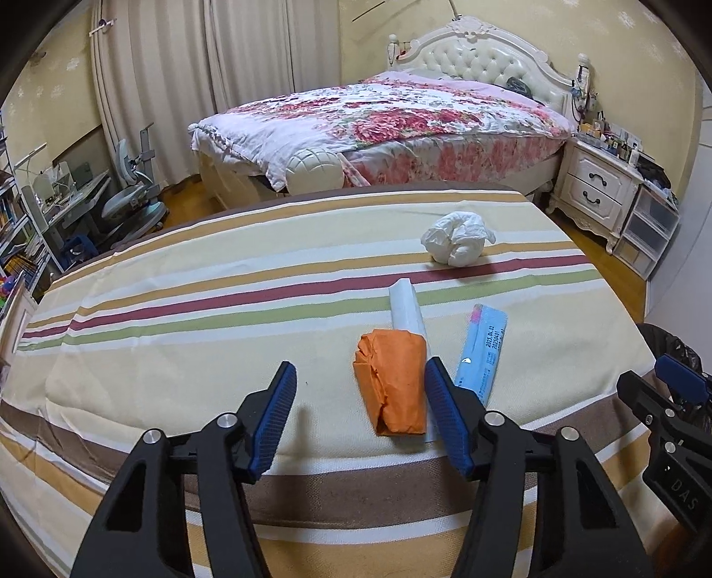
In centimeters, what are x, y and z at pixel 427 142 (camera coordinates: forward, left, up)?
(51.8, -15.0, 34.5)

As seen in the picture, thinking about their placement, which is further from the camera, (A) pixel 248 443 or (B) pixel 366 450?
(B) pixel 366 450

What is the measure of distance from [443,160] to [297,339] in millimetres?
603

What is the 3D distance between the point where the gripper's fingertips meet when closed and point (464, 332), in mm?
67

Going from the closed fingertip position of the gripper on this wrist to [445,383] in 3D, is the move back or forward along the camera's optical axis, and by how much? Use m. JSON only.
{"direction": "back", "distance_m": 0.035}

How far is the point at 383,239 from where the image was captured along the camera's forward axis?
216mm

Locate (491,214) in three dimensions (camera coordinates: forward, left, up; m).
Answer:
(0.236, -0.128, 0.082)

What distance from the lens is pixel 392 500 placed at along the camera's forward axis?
0.309ft

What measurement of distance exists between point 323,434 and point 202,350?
0.096 meters

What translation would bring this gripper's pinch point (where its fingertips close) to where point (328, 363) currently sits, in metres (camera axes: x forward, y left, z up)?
(0.014, 0.017, 0.000)

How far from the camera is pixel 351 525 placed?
8.7cm

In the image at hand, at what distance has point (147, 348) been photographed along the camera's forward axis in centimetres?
15.4

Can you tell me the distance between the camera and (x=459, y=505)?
89 mm

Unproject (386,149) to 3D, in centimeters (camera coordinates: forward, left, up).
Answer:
(46.9, -5.1, 28.9)

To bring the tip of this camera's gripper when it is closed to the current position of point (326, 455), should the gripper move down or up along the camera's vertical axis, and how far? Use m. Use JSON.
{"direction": "down", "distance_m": 0.037}

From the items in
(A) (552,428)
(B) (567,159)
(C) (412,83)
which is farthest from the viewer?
(C) (412,83)

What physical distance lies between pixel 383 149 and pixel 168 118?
7.883ft

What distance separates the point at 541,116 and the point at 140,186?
250.9 centimetres

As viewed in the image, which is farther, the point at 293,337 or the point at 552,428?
the point at 293,337

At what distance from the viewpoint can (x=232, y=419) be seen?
0.072 meters

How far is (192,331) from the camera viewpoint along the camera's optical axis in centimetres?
16.3

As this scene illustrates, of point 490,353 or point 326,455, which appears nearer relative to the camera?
point 326,455

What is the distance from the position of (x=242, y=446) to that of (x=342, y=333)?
9.7 centimetres

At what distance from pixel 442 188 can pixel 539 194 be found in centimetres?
149.8

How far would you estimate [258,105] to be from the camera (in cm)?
112.2

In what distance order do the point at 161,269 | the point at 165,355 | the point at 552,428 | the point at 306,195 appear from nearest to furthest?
the point at 552,428, the point at 165,355, the point at 161,269, the point at 306,195

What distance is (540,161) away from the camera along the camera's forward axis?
0.963 m
